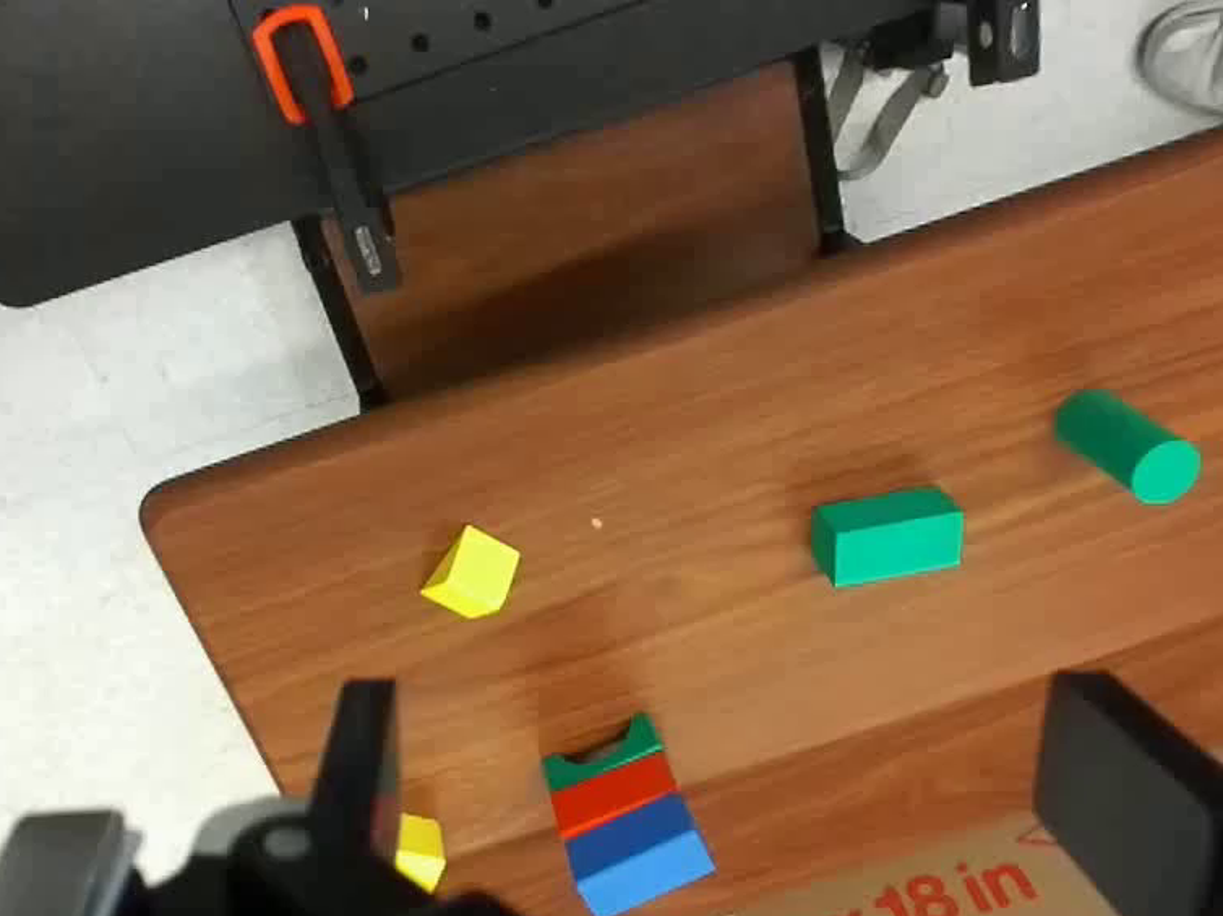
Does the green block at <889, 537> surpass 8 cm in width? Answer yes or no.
no
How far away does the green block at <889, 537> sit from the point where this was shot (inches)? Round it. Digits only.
21
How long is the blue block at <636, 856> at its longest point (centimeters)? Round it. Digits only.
6
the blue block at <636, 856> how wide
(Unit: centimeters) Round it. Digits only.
4
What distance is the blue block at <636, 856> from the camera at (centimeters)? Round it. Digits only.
56
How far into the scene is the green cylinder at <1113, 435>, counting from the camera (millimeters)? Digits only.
527
